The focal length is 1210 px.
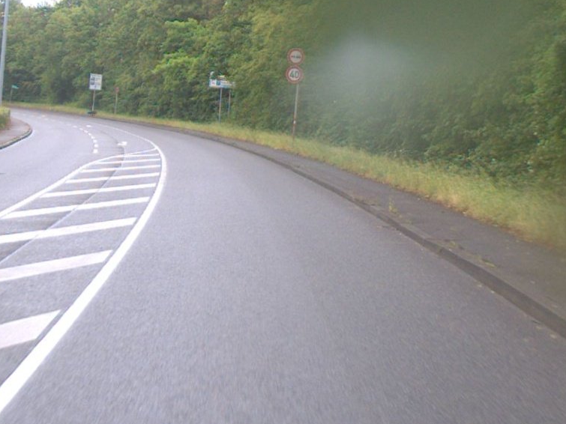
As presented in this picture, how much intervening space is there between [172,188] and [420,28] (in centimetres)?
860

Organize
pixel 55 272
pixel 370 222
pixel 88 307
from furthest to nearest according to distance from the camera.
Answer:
pixel 370 222
pixel 55 272
pixel 88 307

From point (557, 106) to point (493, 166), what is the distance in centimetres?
316

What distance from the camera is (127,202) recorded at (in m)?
20.4

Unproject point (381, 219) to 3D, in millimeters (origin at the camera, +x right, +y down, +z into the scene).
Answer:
(1484, 94, 18226)

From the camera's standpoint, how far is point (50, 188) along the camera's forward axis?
23.9 meters

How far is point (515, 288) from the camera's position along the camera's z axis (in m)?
10.5

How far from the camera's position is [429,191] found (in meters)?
22.3

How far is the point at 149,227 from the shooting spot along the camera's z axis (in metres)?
16.4

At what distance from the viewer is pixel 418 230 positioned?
1568 cm

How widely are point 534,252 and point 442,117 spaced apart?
1528 cm

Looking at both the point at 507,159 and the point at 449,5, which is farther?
the point at 449,5

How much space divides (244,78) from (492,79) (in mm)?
44635

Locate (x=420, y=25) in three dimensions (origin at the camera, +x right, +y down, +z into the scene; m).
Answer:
(3.69, -4.78, 32.30)

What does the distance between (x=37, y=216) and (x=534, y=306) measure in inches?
380

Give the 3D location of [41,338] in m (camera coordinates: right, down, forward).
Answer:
(-1.63, 0.81, 8.25)

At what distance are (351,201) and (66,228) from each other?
6596 millimetres

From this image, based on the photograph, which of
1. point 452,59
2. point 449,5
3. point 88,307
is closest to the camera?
point 88,307

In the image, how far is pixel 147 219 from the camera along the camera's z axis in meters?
17.5

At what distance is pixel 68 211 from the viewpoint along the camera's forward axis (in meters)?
18.8

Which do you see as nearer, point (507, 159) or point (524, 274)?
point (524, 274)

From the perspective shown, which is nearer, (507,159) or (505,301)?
(505,301)

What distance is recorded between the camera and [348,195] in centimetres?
2284
